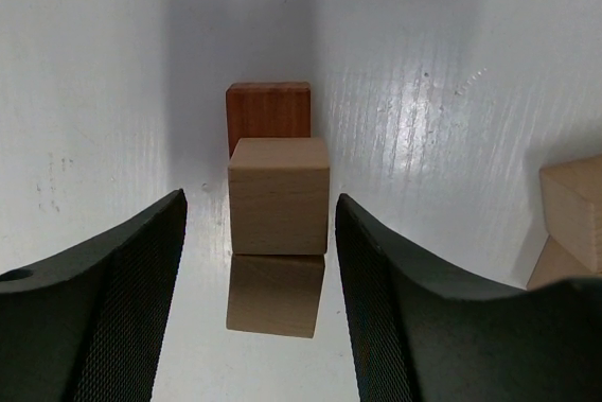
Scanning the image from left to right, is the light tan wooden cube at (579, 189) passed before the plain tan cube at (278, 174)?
no
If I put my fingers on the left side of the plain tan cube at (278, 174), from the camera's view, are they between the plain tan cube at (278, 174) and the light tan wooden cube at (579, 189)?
no
